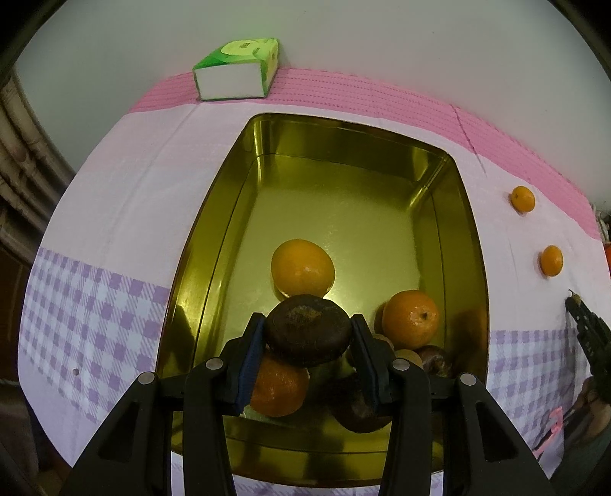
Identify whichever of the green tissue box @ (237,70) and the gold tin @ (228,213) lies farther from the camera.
The green tissue box.
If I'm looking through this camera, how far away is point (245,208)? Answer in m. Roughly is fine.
0.18 metres.
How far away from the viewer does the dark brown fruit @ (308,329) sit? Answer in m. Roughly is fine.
0.10 metres.
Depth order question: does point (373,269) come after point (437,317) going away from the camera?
Yes.
